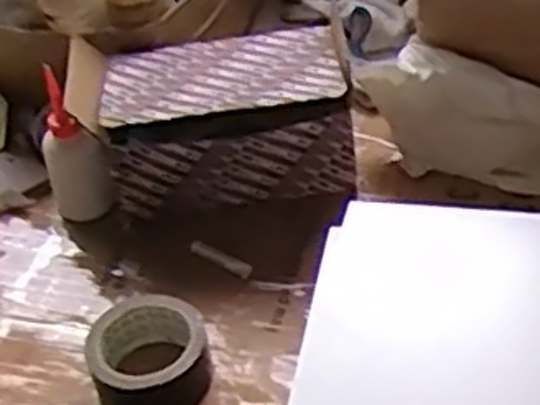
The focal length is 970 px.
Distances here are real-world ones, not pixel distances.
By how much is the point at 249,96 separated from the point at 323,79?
6.7cm

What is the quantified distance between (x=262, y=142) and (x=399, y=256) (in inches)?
6.41

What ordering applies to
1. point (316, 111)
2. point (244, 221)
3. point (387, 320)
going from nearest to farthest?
point (387, 320) < point (316, 111) < point (244, 221)

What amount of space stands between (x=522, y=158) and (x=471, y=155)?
0.156 ft

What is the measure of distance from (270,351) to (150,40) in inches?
11.89

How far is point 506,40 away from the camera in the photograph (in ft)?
2.684

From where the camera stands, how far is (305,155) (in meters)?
0.853

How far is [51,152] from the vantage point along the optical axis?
843mm

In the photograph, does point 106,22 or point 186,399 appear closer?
point 186,399

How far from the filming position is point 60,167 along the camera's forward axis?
0.860m

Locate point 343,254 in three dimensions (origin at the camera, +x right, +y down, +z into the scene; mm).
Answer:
(58, 41, 765)

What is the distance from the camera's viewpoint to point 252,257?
955 mm

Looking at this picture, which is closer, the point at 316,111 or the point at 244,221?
the point at 316,111

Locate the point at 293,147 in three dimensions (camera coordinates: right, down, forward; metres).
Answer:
(0.021, -0.048, 0.847)

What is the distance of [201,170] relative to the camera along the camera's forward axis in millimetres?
837

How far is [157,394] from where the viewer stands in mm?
731

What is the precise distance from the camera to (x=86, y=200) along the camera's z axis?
2.931 ft

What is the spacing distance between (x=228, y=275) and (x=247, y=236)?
10.5 cm

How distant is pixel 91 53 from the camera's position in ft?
2.792

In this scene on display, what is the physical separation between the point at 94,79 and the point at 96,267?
0.169 meters

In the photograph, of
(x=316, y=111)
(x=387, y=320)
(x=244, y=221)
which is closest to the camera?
(x=387, y=320)

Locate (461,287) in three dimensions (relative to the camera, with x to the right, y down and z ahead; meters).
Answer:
(0.145, 0.064, 0.724)
